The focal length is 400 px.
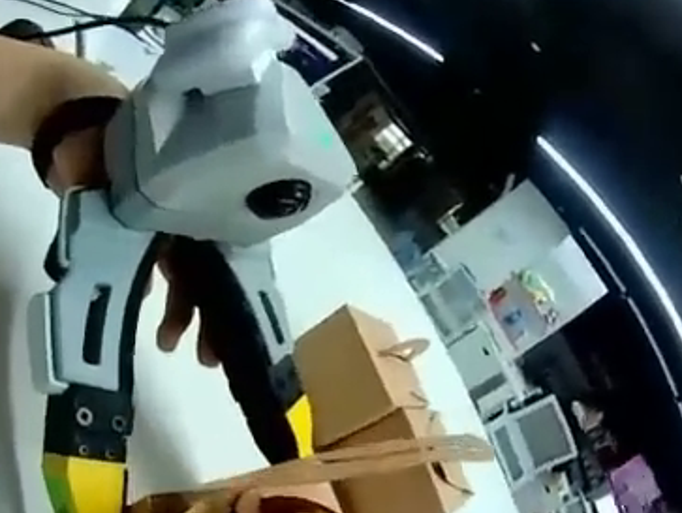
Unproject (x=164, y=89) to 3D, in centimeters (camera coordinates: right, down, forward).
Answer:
(-5.5, -5.8, 11.5)

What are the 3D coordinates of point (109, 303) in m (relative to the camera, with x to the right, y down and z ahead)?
(-0.075, 0.013, 0.113)

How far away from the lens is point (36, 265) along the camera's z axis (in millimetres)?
203

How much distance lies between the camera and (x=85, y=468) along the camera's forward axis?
0.301 feet

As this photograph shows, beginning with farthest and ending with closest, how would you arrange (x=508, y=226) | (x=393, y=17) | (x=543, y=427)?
(x=508, y=226)
(x=393, y=17)
(x=543, y=427)

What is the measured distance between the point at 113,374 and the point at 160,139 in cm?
7.8

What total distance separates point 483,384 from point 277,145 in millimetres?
3203

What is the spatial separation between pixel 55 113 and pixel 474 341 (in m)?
3.150

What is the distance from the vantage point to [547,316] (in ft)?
11.605

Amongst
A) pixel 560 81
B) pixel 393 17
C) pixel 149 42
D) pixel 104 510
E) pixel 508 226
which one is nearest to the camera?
pixel 104 510

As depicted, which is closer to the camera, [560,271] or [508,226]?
[560,271]

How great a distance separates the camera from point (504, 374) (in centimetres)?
287.4

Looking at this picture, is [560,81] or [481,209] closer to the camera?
[560,81]

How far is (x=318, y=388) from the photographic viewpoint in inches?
12.80

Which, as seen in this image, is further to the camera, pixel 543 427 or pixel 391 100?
pixel 391 100

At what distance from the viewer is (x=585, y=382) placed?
398.8 cm

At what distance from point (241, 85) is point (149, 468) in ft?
0.664

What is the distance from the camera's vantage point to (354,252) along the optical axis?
89.0 cm

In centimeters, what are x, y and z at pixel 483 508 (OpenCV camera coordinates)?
(29.4, 44.6, 60.4)

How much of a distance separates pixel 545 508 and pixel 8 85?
10.613 feet

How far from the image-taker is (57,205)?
0.826 feet

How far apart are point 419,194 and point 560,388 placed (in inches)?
124.10

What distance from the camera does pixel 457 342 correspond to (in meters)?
3.023
